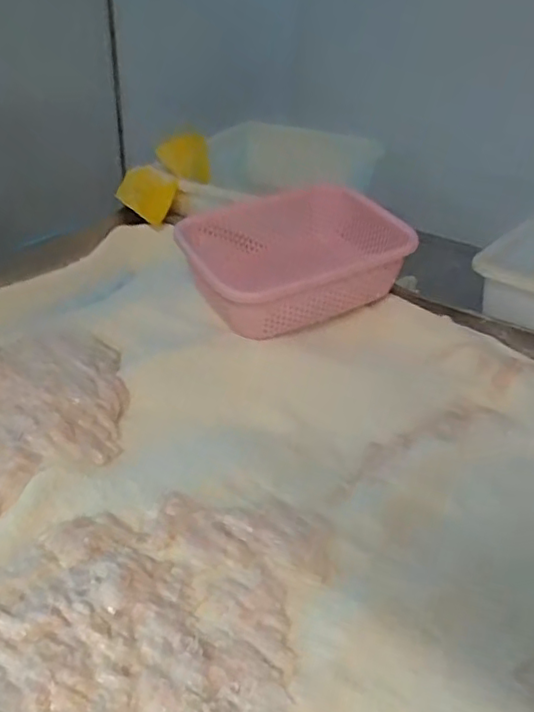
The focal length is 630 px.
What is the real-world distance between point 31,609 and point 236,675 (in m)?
0.17

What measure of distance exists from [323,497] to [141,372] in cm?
30.3

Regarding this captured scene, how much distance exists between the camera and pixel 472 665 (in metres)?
0.54

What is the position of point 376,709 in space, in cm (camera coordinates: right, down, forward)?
(8.5, 27.5, 50.3)

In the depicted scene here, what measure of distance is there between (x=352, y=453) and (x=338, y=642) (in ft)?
0.89

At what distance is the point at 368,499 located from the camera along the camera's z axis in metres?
0.70

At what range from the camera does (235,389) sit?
862 millimetres

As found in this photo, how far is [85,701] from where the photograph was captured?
0.47 meters

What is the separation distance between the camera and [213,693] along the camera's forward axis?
0.49m

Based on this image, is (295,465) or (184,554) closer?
(184,554)

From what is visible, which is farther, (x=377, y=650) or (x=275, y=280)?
(x=275, y=280)

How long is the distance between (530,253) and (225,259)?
1.891ft

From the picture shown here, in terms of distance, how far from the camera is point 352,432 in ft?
2.66

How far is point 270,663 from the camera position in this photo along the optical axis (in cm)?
52.1

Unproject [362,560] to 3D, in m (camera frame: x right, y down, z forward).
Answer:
(0.094, 0.201, 0.630)

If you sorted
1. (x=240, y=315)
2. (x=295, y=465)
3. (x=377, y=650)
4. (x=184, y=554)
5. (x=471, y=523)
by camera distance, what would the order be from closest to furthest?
(x=377, y=650) → (x=184, y=554) → (x=471, y=523) → (x=295, y=465) → (x=240, y=315)

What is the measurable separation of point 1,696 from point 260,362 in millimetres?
525

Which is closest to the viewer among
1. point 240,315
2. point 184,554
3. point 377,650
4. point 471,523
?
point 377,650

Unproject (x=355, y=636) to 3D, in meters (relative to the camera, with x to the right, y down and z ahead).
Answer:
(0.076, 0.242, 0.556)

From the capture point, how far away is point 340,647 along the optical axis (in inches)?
21.43

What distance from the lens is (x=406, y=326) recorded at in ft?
3.15

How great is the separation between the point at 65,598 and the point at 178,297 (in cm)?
62.1

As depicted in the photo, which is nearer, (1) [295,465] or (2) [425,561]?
(2) [425,561]
